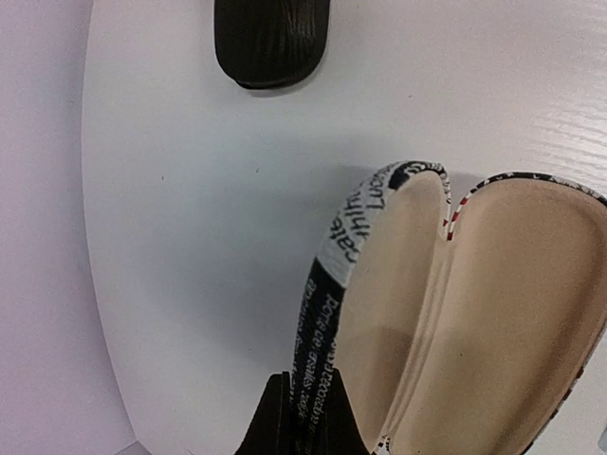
What's the depth of the black case at (273, 38) in this frame? [mm] Format: JSON
Answer: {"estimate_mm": 136}
What's the depth of the spot at pixel (67, 260) in this frame? [mm] Format: JSON
Answer: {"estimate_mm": 370}
What's the depth of the spot at pixel (198, 113) in this frame? [mm] Format: JSON
Answer: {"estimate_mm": 211}
What's the depth of the spot at pixel (236, 252) in this frame? [mm] Format: JSON
Answer: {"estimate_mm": 213}
What's the depth of the spot at pixel (210, 268) in this frame? [mm] Format: JSON
Answer: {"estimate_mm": 232}
What's the depth of the spot at pixel (472, 50) in this frame? [mm] Format: JSON
Answer: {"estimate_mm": 114}
